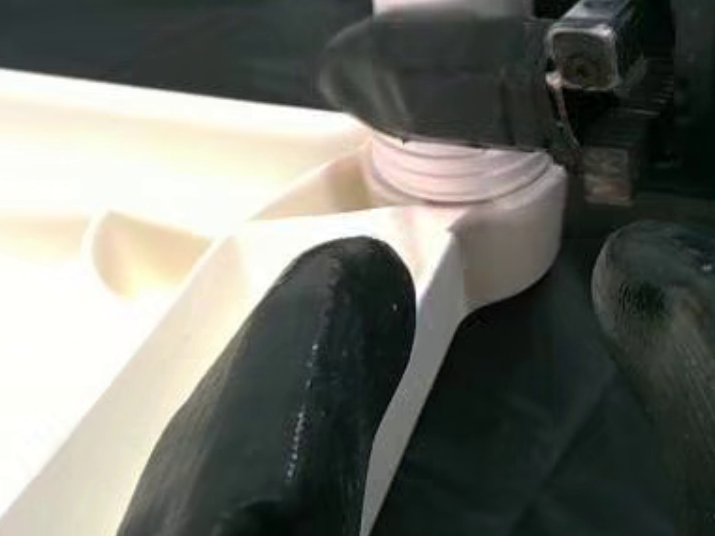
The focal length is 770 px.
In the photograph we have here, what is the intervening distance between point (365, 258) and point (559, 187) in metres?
0.127

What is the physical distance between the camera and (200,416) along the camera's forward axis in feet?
0.222

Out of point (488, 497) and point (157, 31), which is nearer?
point (488, 497)

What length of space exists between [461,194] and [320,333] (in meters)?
0.122

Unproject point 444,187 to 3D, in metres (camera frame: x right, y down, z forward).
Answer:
(0.022, -0.020, 0.189)

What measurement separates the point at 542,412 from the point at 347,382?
0.428 feet

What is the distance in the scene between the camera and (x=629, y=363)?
0.087 metres

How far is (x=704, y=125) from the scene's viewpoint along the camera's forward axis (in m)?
0.128

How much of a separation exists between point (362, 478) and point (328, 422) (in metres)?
0.010

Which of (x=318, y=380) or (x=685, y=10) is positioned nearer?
(x=318, y=380)

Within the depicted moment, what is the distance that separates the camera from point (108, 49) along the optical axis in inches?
14.12

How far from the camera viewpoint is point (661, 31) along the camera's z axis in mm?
127

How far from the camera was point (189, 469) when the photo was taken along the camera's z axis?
0.209 ft

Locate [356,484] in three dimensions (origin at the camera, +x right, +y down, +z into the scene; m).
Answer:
(0.000, 0.019, 0.070)

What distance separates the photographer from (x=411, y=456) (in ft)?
0.618

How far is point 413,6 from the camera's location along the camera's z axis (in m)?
0.169

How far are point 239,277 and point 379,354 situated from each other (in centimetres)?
10.9

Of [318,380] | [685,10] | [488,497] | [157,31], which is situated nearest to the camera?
[318,380]

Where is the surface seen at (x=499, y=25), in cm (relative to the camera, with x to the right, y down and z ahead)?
(2.7, -4.7, 14.3)

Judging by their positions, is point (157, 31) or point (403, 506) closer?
point (403, 506)

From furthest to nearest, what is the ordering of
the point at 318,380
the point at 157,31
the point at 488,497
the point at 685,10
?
1. the point at 157,31
2. the point at 488,497
3. the point at 685,10
4. the point at 318,380

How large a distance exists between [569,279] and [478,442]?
0.060 metres

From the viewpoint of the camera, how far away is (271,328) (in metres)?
0.075
